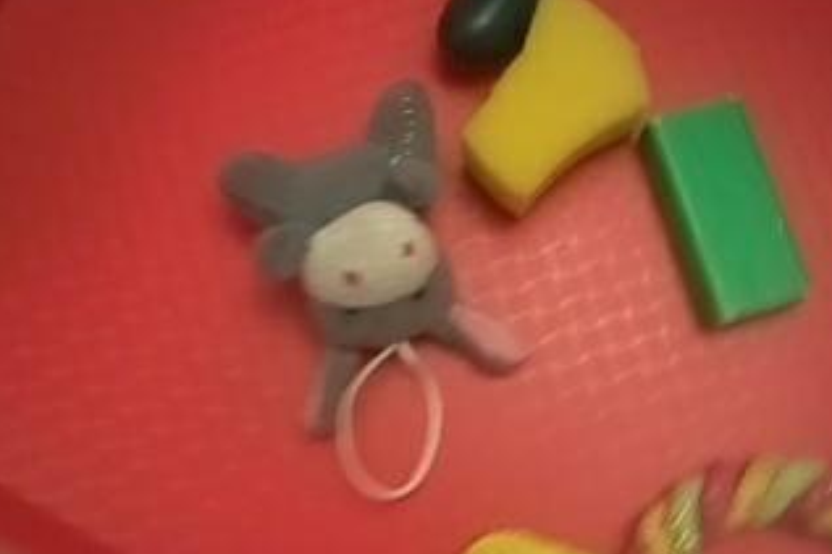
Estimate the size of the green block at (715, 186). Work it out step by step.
Physical size ≈ 6.0 cm
Endpoints: (690, 111), (759, 312)
Size in the image = √((759 - 690)² + (312 - 111)²) = 213 px
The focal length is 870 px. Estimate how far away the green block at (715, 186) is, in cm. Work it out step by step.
Distance from the camera = focal length × physical size / size in the image = 870 × 6.0 / 213 = 24.5 cm
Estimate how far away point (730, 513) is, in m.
0.23
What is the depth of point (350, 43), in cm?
25.8
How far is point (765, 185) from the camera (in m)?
0.24
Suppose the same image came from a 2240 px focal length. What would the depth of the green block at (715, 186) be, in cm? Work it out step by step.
Distance from the camera = focal length × physical size / size in the image = 2240 × 6.0 / 213 = 63.1 cm
